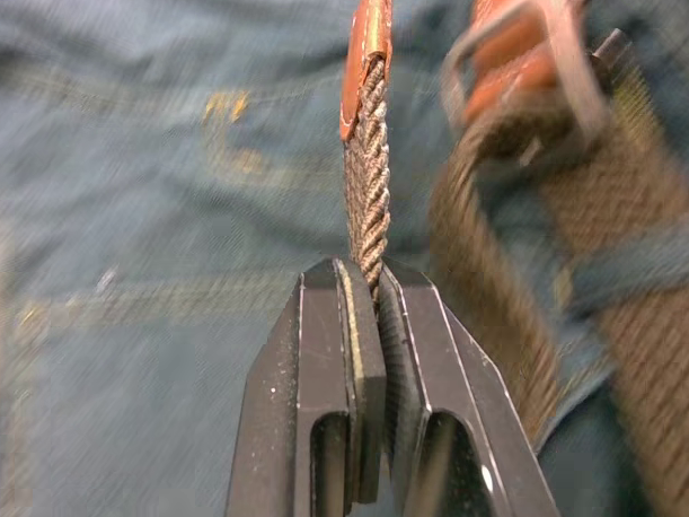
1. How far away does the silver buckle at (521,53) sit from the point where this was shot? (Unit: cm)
13.0 centimetres
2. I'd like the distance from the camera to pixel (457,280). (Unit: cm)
13.4 centimetres
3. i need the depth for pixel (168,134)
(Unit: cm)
18.4 centimetres
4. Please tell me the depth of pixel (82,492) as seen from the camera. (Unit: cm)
15.1 centimetres
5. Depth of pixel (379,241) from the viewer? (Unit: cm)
8.6 centimetres
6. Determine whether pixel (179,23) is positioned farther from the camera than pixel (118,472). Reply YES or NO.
YES
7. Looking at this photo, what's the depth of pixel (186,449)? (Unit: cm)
14.7 centimetres
